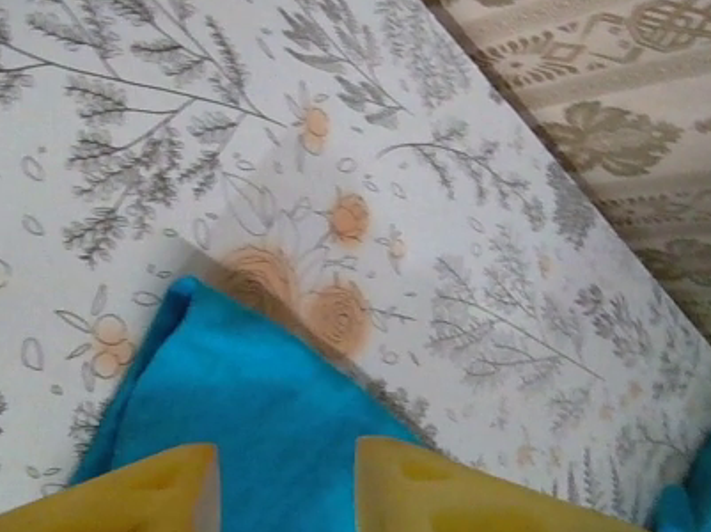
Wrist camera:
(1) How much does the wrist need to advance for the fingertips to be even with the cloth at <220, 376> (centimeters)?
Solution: 10.5 centimeters
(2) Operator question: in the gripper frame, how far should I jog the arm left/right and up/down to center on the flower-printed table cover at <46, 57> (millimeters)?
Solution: 65 millimeters left and 30 millimeters up
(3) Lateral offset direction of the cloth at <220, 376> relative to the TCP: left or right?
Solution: left
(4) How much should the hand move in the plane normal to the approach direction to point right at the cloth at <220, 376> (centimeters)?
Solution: 1.9 centimeters left and 6.6 centimeters down
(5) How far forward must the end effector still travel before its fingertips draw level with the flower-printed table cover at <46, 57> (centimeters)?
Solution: 12.0 centimeters
